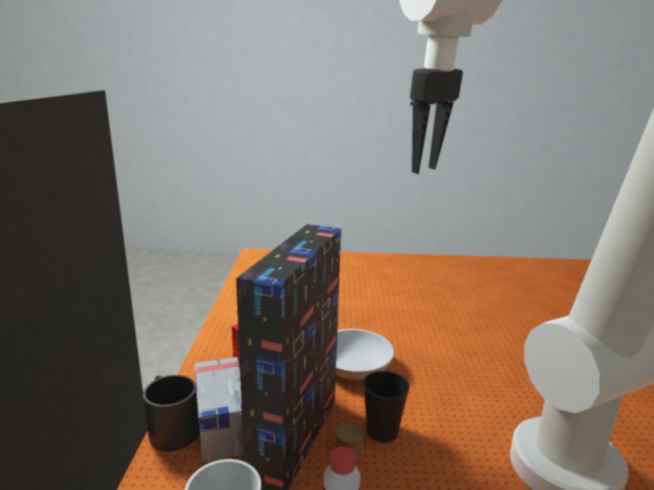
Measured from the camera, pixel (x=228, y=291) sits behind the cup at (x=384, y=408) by 48.8 cm.
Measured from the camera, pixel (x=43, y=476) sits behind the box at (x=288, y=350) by 51.8 cm.
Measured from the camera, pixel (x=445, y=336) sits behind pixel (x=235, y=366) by 24.6 cm.
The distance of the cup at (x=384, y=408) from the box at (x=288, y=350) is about 20.8 cm.
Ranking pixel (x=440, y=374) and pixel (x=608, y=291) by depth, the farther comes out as pixel (x=440, y=374).
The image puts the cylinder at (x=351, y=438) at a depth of 67.6 cm.
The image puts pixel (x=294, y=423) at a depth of 62.2 cm.
